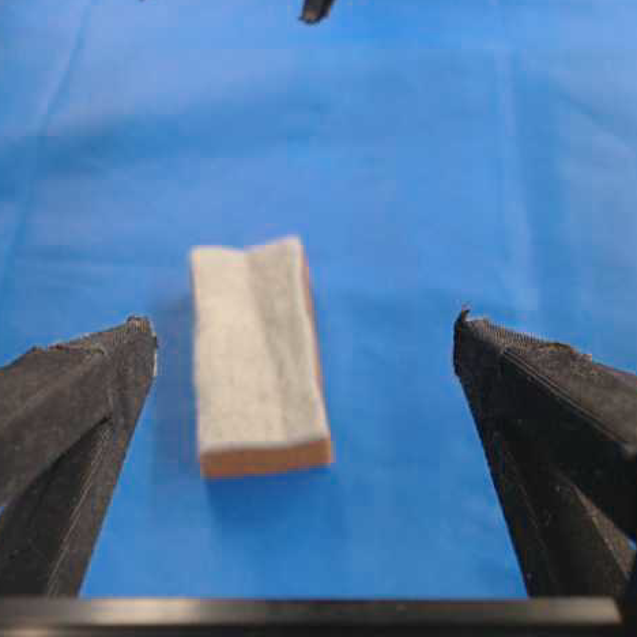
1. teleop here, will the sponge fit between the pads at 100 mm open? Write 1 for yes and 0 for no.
1
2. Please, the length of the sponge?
103 mm.
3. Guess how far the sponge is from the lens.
365 mm.
